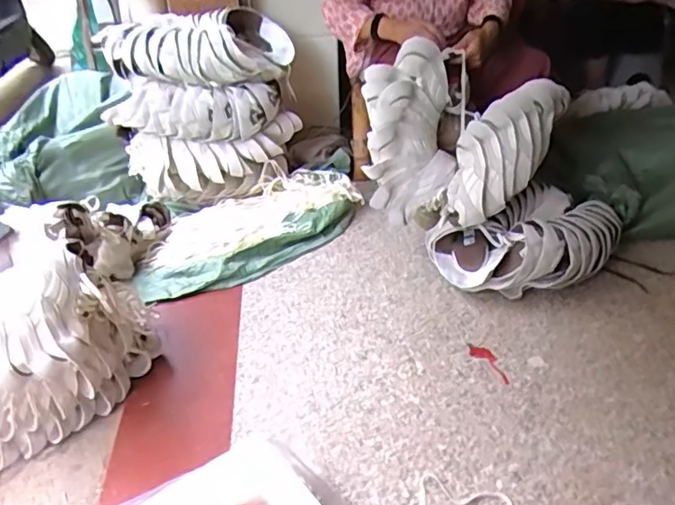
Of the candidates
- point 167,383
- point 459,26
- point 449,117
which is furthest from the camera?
point 459,26

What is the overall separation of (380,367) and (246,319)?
1.097 ft

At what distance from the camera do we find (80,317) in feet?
3.389

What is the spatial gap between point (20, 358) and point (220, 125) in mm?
843

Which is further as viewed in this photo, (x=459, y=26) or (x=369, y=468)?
(x=459, y=26)

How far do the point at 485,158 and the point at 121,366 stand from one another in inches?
35.62

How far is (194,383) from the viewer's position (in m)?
1.236

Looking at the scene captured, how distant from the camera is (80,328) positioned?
1.033 meters

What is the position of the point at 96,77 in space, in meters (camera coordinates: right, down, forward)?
(-0.899, -0.654, 2.135)

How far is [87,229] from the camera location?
113.5cm

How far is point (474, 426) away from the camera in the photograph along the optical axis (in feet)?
3.502

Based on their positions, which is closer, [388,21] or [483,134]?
[483,134]

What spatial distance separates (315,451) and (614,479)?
51.4 centimetres

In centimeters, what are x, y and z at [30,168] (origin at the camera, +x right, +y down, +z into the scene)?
(-100.9, -27.7, 188.0)

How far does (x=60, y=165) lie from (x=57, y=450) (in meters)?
1.059

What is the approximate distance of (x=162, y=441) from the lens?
44.55 inches

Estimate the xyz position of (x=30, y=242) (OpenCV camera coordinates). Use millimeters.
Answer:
(-587, -19, 1095)

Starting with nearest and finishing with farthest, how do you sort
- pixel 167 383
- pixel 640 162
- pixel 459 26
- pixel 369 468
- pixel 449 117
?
pixel 369 468
pixel 167 383
pixel 449 117
pixel 459 26
pixel 640 162

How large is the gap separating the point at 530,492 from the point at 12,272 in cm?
98.5

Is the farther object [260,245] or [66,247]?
[260,245]

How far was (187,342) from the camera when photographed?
131.6 cm

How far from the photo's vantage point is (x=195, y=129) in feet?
5.213

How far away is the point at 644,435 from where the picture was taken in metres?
1.044
